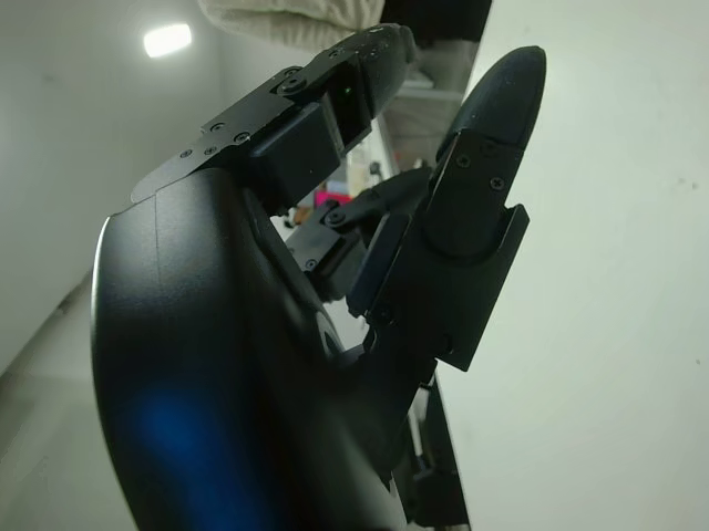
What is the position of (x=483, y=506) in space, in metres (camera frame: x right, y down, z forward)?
(0.171, 0.309, 0.403)

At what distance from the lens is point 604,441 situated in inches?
9.36

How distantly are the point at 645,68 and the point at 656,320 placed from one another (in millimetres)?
167

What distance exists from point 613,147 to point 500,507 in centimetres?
38.3

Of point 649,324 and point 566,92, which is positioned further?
point 566,92

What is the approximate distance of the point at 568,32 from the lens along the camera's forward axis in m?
0.290

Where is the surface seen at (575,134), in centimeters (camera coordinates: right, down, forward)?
(19.6, -10.4, 27.8)

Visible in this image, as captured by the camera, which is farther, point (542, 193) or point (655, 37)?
point (542, 193)

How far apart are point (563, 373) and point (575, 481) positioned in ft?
0.277

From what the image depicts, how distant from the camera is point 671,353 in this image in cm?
19.2

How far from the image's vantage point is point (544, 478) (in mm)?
299

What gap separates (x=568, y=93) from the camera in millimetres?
289

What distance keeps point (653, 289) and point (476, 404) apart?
291mm

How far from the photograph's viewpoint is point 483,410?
418 mm

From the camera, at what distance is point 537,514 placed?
0.992 ft

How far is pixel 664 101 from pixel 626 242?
9.2cm

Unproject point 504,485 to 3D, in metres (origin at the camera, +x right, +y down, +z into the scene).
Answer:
(0.176, 0.252, 0.360)

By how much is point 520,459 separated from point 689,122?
0.327 metres

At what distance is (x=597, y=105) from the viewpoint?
25.6cm

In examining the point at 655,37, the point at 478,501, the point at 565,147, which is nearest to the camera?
the point at 655,37

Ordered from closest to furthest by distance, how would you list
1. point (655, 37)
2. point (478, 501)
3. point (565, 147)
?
point (655, 37) → point (565, 147) → point (478, 501)

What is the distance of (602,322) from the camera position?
9.61 inches
